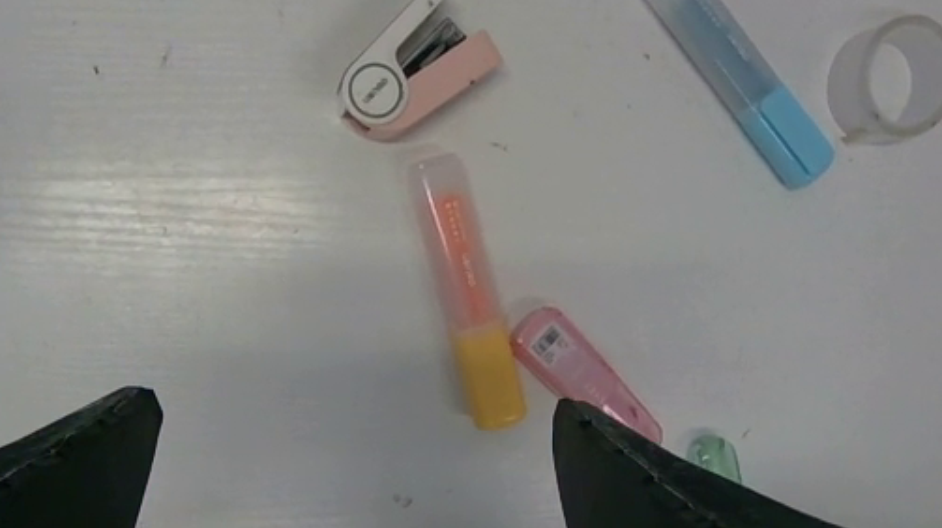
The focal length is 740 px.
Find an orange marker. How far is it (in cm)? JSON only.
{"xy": [448, 220], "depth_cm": 30.4}
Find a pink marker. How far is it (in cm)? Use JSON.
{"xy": [553, 349], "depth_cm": 31.4}
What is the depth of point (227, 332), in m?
0.310
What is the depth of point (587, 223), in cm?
32.4
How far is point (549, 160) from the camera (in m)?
0.320
